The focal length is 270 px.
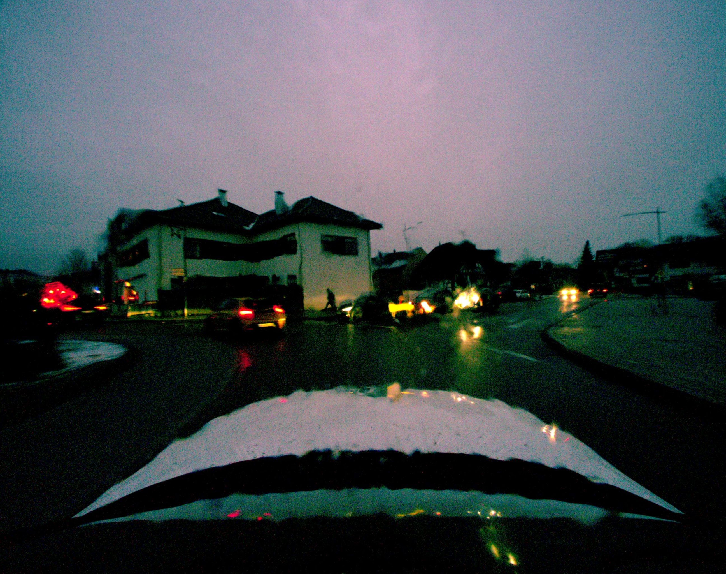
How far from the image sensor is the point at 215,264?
79.4ft

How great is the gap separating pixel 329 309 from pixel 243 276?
9748 millimetres

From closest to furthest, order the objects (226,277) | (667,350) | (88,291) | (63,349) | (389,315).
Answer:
1. (63,349)
2. (667,350)
3. (389,315)
4. (226,277)
5. (88,291)

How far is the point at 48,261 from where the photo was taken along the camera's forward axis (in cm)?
2957

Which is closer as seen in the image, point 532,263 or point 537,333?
point 537,333

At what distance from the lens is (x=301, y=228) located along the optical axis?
21.8 m

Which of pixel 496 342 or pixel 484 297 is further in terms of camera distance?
pixel 484 297

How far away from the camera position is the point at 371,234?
26149 mm

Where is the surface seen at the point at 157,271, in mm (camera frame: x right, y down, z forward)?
(-16266, -1059, 20958)

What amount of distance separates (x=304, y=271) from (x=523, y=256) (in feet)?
109

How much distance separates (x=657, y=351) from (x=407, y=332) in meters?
6.30

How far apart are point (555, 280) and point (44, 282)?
103 metres

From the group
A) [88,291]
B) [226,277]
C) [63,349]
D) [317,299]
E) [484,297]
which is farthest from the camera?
[88,291]

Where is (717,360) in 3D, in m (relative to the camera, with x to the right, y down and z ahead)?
(6.31, 1.33, 4.90)

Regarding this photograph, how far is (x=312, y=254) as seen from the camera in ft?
72.9

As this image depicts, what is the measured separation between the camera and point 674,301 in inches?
966

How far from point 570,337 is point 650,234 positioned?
90.5 ft

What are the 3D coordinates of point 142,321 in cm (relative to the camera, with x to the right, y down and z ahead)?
(-1435, 225, 1730)

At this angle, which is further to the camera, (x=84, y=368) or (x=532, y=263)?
(x=532, y=263)

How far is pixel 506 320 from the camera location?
1351cm

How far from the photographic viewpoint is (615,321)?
11.9 m

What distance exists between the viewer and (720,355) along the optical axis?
5.18m

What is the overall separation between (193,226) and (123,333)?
14.0m
